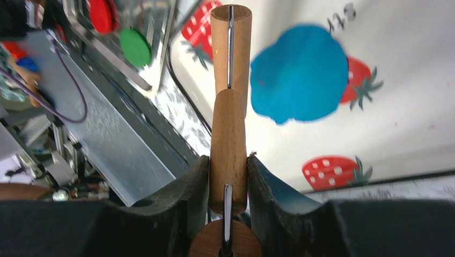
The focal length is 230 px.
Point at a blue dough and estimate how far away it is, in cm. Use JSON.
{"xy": [299, 77], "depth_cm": 24.5}
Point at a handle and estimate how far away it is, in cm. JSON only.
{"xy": [228, 148], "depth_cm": 13.7}
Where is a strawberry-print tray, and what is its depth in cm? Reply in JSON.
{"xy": [353, 125], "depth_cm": 23.7}
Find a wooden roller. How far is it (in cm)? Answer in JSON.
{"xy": [220, 13], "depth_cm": 16.3}
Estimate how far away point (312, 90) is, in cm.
24.3
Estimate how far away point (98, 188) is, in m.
0.86
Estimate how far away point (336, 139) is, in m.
0.26
